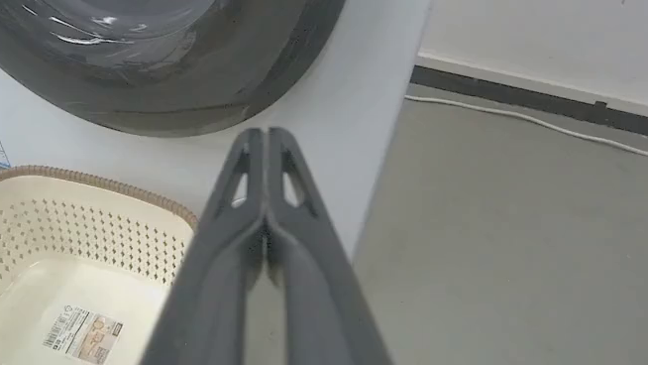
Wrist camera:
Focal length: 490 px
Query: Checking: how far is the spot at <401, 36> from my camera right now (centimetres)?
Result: Approximately 40.2 centimetres.
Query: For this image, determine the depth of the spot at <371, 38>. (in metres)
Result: Approximately 0.410 metres.
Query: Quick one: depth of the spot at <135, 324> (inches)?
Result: Approximately 23.7 inches.
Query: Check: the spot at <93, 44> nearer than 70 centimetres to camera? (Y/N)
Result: Y.
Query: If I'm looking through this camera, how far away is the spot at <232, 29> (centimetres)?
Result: Approximately 38.2 centimetres.
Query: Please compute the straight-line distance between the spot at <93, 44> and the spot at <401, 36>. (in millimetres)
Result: Approximately 303 millimetres.
